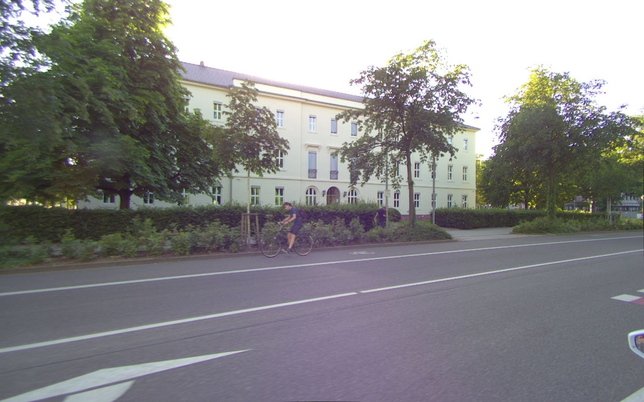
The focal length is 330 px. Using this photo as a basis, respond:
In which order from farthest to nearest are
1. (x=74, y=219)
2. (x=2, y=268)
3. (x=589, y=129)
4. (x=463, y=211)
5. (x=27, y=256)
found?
(x=463, y=211), (x=589, y=129), (x=74, y=219), (x=27, y=256), (x=2, y=268)

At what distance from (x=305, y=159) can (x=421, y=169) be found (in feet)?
57.3

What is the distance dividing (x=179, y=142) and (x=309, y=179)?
1907 centimetres

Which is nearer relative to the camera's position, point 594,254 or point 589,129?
point 594,254

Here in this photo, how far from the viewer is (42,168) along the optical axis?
13977 millimetres

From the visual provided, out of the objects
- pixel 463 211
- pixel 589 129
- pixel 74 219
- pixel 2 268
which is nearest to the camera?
pixel 2 268

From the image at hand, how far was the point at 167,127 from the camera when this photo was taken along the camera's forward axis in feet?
65.2

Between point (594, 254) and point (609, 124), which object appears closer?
point (594, 254)

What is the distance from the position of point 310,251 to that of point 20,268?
25.6 ft

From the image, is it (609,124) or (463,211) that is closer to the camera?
(609,124)

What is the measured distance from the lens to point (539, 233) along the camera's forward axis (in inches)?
796

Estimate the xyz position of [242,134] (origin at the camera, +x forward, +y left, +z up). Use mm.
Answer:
(12592, 3144, 2522)

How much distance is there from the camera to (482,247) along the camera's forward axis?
1241cm

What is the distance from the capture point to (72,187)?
14.0 meters

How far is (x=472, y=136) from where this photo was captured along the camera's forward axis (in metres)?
49.8

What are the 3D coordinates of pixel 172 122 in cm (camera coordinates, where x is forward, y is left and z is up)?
(2031, 935, 481)

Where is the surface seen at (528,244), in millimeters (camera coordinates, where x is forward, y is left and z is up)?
(13462, -8306, -1613)

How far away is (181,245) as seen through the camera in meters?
10.7

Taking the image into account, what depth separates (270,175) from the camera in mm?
35006

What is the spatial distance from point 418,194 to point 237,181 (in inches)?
972

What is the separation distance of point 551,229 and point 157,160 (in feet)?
83.8

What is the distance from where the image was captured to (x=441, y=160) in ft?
154

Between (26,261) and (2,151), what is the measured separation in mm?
10323
